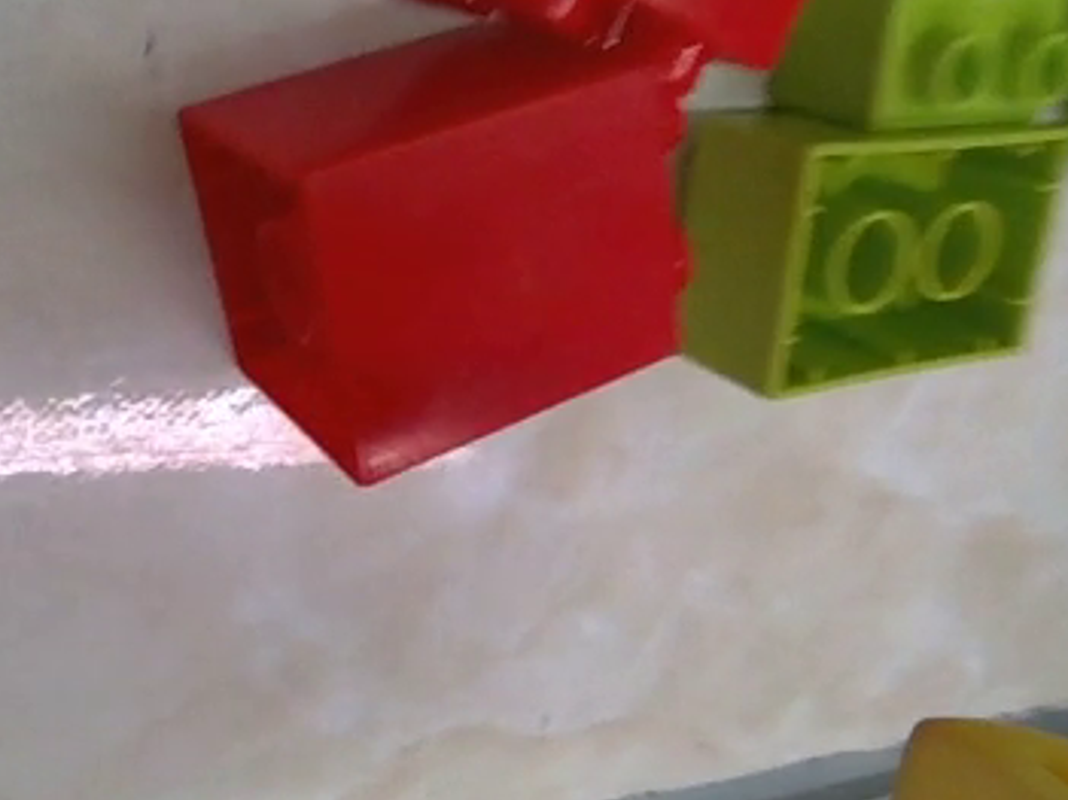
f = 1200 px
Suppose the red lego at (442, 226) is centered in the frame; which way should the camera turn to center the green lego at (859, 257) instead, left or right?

Right

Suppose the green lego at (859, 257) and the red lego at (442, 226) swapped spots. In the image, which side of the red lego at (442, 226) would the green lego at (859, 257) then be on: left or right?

Left

